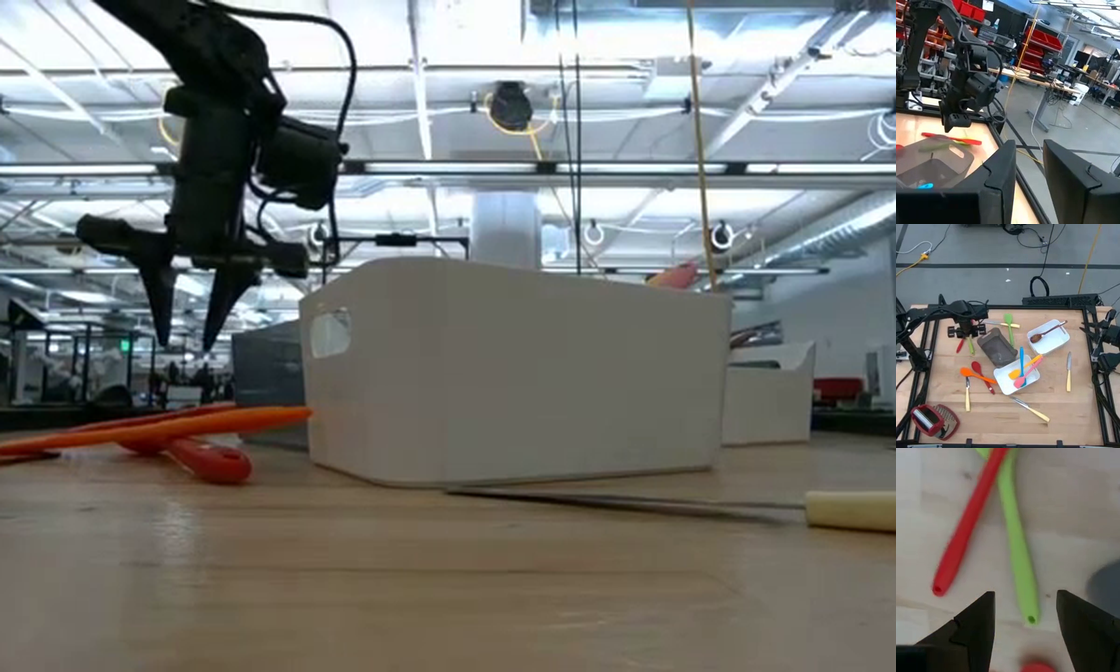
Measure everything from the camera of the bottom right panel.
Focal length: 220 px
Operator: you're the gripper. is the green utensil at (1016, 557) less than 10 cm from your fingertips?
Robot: Yes
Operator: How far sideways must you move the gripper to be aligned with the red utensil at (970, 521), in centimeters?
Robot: 3.7 left
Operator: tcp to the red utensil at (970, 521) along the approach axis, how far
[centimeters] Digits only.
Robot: 7.3
